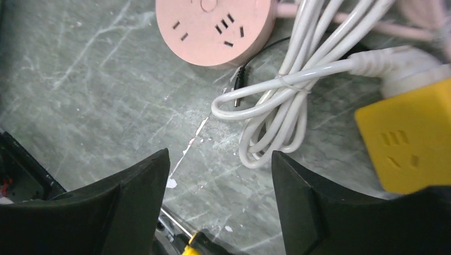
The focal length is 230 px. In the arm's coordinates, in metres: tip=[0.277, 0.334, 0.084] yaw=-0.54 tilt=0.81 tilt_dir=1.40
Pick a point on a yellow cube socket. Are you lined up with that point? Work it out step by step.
Yellow cube socket: at (404, 122)
Where the gripper would land if it went straight down: (242, 142)
Offset right in the picture ≈ 0.103 m
Offset up in the picture ≈ 0.023 m
Picture right, in the arm's axes = (cos(yaw), sin(yaw)) = (cos(-0.54), sin(-0.54)) = (0.858, -0.514)
Picture up, in the arm's axes = (-sin(yaw), cos(yaw)) = (0.514, 0.858)
Move = offset right * picture right + offset up * picture up = 0.103 * (0.858, -0.514) + 0.023 * (0.514, 0.858) = (0.100, -0.033) m
Goal = tip + move = (0.277, 0.334) + (0.100, -0.033) = (0.377, 0.301) m
Length of the move = sqrt(0.100^2 + (-0.033)^2) = 0.105 m
Lined up (within 0.02 m)? 0.105 >= 0.02, so no
